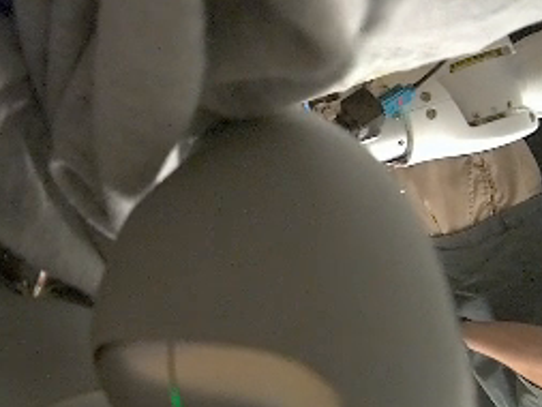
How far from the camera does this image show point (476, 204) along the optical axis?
4.397 feet

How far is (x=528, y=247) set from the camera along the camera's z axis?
1.386 m

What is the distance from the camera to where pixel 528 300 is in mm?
1397

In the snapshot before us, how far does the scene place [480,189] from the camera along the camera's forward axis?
4.373 feet

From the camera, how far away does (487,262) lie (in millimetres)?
1404
